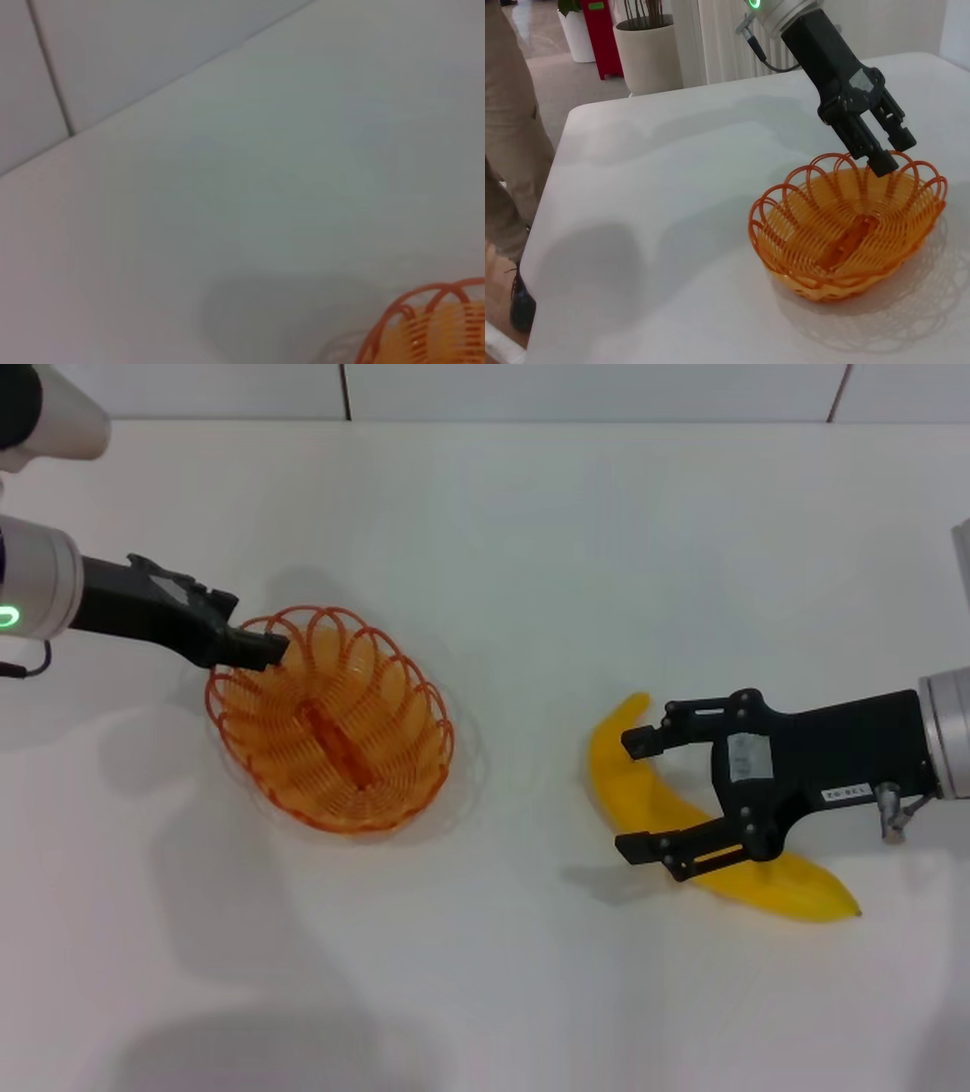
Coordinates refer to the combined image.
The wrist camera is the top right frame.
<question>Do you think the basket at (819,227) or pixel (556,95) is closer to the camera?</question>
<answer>the basket at (819,227)</answer>
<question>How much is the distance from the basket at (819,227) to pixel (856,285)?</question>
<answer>0.085 m</answer>
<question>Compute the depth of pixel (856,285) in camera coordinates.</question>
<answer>0.299 m</answer>
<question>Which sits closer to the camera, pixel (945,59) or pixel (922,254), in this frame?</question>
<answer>pixel (922,254)</answer>
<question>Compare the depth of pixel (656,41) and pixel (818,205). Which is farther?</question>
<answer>pixel (656,41)</answer>
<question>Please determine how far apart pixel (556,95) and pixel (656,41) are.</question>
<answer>0.921 m</answer>
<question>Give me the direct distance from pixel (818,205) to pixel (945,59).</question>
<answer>0.488 m</answer>
